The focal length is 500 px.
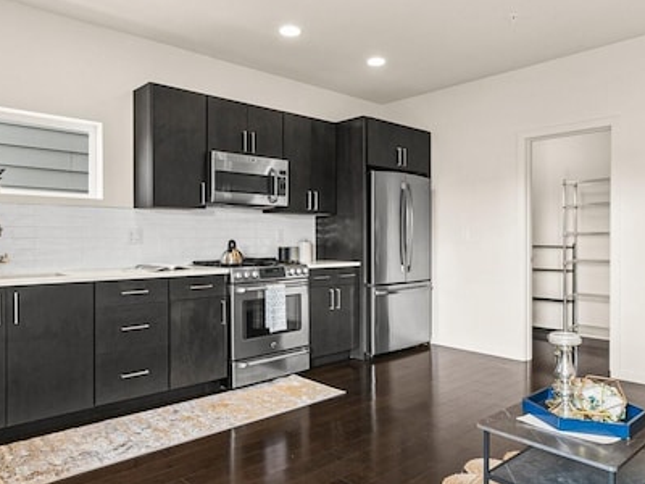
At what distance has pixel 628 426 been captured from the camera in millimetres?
1911

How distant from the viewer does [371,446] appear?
9.76 feet

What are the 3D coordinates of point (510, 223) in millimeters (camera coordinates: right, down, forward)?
(1918, -185, 5066)

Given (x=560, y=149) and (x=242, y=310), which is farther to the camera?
(x=560, y=149)

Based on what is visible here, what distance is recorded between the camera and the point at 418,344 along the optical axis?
18.3ft

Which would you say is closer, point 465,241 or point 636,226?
point 636,226

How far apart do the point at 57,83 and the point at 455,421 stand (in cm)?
382

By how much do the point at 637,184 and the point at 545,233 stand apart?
2.26 metres

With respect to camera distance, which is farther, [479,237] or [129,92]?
[479,237]

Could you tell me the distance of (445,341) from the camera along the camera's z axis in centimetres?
563

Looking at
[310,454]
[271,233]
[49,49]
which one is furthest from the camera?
[271,233]

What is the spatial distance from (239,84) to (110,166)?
1.60 meters

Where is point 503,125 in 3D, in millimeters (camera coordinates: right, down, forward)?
(1876, -1204, 5145)

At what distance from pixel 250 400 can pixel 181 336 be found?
2.39ft

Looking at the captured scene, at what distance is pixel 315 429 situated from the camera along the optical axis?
3241 mm

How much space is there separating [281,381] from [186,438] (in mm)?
1335

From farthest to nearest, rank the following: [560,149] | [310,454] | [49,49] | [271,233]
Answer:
[560,149] → [271,233] → [49,49] → [310,454]

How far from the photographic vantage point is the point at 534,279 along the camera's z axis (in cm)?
661

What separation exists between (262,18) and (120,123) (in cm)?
144

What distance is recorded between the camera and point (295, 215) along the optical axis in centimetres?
539

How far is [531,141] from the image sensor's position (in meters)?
5.05

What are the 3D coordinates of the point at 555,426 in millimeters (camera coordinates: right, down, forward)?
(945, 750, 2003)

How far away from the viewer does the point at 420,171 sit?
5662mm
